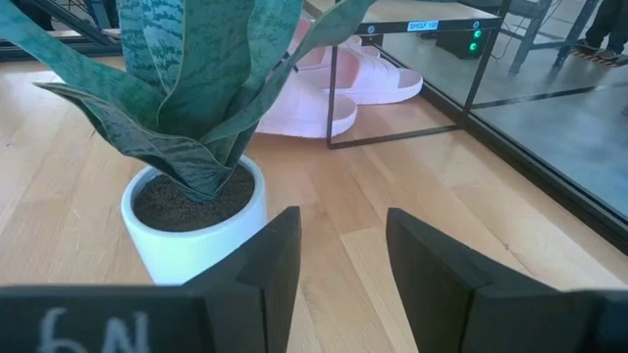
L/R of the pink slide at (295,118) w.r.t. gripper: left
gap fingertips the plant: 10.3 centimetres
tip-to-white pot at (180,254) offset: left 9.5 centimetres, down 6.1 centimetres, forward 7.4 centimetres
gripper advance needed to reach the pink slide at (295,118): 30.8 centimetres
